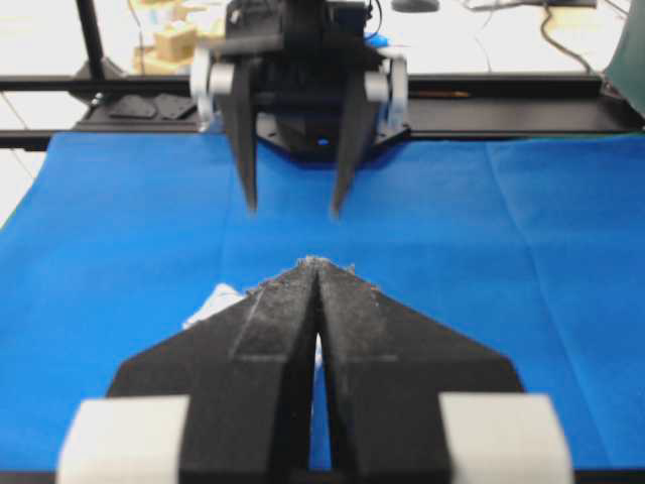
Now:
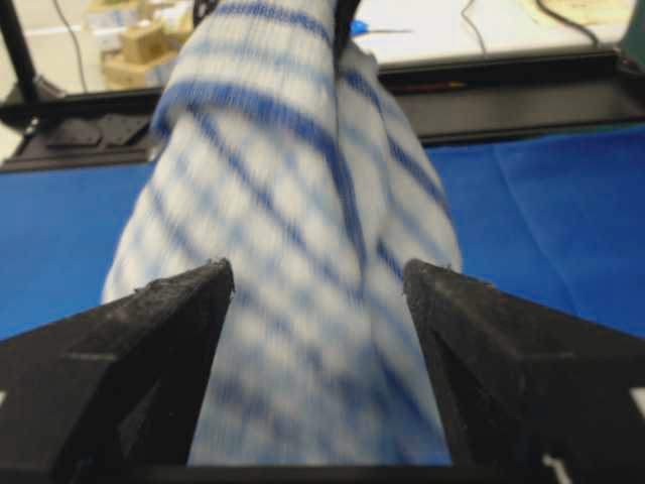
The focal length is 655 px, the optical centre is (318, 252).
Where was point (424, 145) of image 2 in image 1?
[428, 138]
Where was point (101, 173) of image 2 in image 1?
[158, 139]
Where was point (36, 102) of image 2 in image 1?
[102, 79]
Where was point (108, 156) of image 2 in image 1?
[163, 126]
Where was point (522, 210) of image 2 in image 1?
[505, 192]
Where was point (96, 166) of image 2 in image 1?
[153, 134]
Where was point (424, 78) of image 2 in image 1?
[435, 86]
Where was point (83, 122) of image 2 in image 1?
[140, 99]
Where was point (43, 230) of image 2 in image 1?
[111, 178]
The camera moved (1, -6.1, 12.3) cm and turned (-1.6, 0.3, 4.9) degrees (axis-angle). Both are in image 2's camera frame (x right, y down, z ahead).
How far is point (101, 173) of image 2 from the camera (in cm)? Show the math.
Same point in image 1: (158, 139)
Lens distortion: small
With the camera's turn undone = (158, 139) rotated by (1.6, -0.3, -4.9) degrees = (144, 134)
Disparity in x = 144 - 101 = 43 px
Pixels from centre = 144 - 318 = -174 px
Depth = (focal length * move right - pixels from centre * move ahead) / disparity = (655 * 1 - (-174) * 12.3) / 43 = (655 - (-2140.2)) / 43 = 2795.2 / 43 = 65.0 cm
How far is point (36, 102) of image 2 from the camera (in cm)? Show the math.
Same point in image 1: (102, 79)
Lens distortion: small
With the camera's turn undone = (102, 79) rotated by (1.6, -0.3, -4.9) degrees = (82, 78)
Disparity in x = 82 - 36 = 46 px
Pixels from centre = 82 - 318 = -236 px
Depth = (focal length * move right - pixels from centre * move ahead) / disparity = (655 * 1 - (-236) * 12.3) / 46 = (655 - (-2902.8)) / 46 = 3557.8 / 46 = 77.3 cm
